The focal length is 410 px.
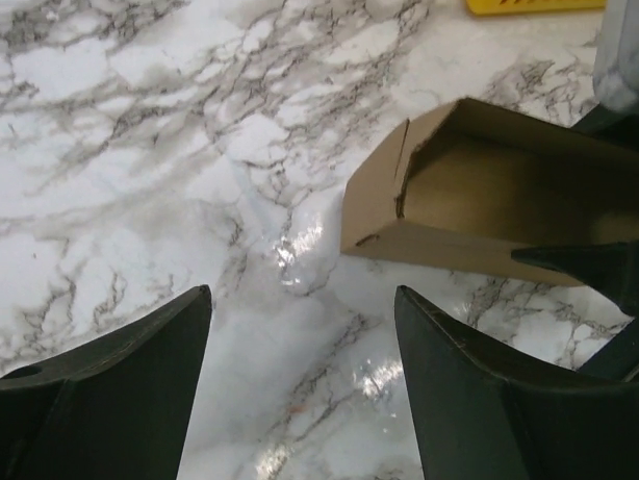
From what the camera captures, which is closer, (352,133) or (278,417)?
(278,417)

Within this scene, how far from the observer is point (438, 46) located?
337 millimetres

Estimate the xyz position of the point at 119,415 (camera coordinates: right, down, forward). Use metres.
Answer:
(-0.041, 0.036, 0.082)

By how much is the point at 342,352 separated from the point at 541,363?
187mm

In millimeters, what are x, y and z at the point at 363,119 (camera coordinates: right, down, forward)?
(33, -90, 305)

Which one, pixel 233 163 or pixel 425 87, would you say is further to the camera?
pixel 425 87

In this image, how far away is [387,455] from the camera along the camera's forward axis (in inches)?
9.77

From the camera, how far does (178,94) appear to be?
0.281 meters

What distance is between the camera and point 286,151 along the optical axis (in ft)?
0.939

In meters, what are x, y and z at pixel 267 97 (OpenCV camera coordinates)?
(-0.037, -0.102, 0.294)

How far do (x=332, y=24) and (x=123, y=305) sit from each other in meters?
0.257

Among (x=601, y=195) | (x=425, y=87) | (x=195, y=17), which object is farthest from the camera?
(x=425, y=87)

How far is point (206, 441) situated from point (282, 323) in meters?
0.080

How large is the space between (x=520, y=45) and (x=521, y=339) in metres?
0.253

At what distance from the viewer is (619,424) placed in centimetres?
4.3

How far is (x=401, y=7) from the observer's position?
1.112ft

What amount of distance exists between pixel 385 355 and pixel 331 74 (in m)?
0.208

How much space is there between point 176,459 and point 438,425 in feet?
0.242

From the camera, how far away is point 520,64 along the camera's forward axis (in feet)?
1.147

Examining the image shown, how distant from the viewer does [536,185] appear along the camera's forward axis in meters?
0.192

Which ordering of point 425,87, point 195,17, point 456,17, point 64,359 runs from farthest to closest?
point 456,17
point 425,87
point 195,17
point 64,359

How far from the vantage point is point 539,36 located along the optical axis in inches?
14.24

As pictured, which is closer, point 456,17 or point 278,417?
point 278,417
